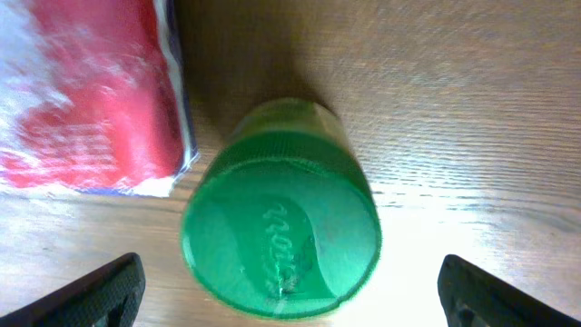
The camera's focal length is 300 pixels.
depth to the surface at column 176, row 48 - 13.2 centimetres
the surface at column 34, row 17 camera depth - 9.2 centimetres
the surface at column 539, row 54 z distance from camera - 14.4 centimetres
